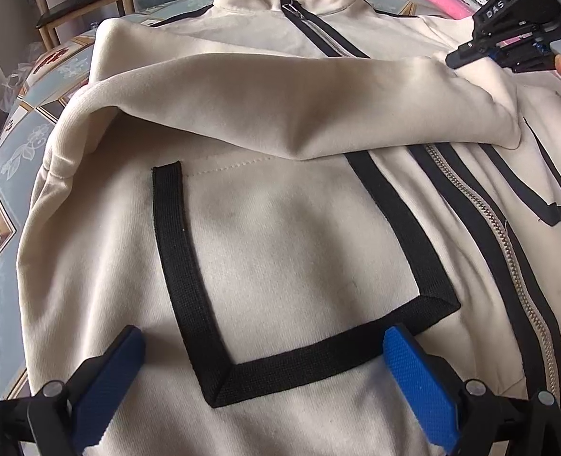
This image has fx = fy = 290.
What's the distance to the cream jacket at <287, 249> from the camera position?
Estimated at 0.125 metres.
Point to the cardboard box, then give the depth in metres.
I can't answer that: there isn't a cardboard box in the photo.
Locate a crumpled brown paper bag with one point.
There isn't a crumpled brown paper bag in this view.
